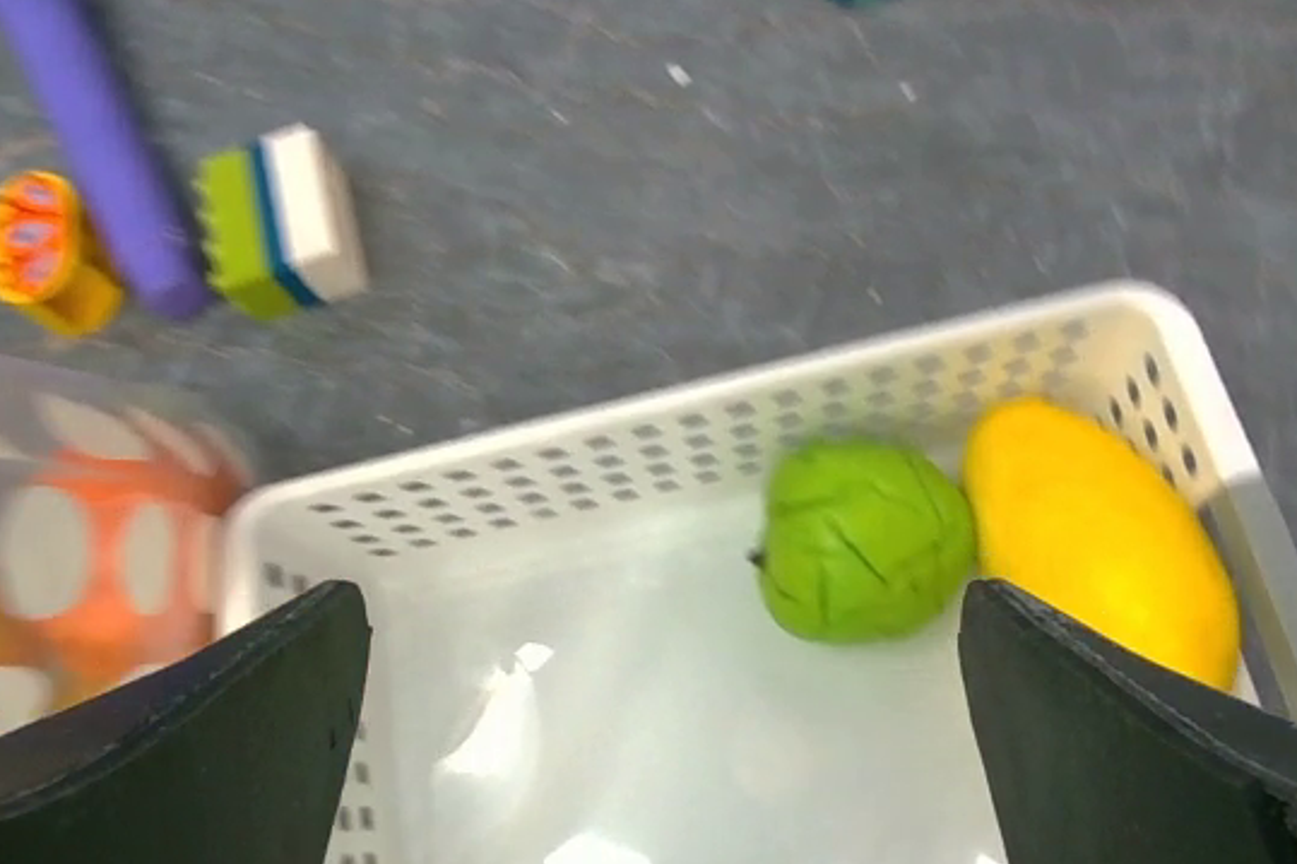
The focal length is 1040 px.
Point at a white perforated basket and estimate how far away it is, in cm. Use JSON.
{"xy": [489, 533], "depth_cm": 37.2}
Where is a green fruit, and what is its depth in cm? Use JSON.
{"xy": [867, 561], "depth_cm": 30.9}
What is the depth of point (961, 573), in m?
0.33
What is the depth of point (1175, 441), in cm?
30.7
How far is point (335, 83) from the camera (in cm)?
47.1
